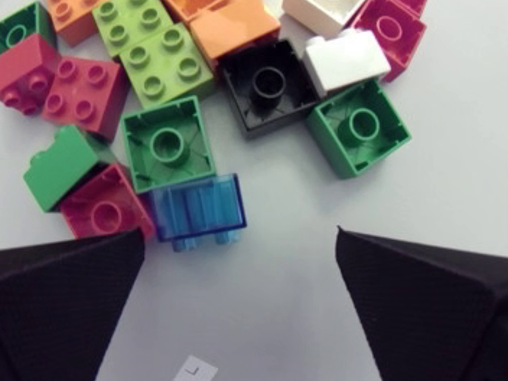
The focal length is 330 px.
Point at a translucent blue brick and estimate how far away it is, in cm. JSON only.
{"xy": [196, 205], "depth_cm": 11.1}
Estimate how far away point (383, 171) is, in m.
0.143
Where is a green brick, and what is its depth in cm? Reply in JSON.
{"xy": [171, 158], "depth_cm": 12.0}
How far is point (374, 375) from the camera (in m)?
0.126
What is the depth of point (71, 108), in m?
0.127
